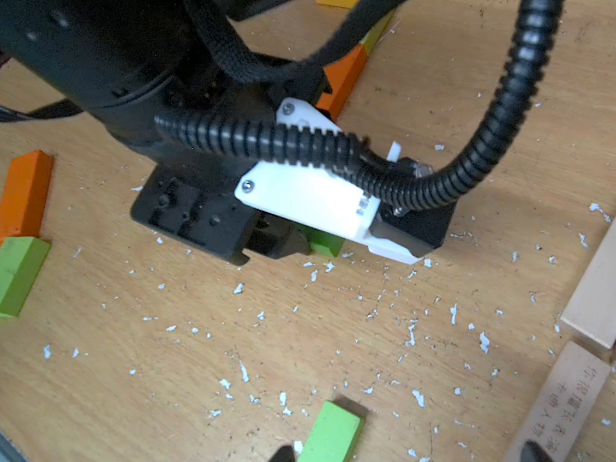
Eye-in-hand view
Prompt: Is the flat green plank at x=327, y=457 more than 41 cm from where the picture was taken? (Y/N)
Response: N

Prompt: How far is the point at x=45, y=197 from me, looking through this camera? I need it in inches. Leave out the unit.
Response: 16.1

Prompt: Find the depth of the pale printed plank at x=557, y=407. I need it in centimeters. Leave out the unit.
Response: 15.9

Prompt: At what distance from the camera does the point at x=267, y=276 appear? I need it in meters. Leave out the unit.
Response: 0.280

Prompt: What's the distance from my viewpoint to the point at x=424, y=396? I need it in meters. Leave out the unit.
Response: 0.200

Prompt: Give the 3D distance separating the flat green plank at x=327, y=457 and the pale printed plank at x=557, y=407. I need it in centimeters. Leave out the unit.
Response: 12.6

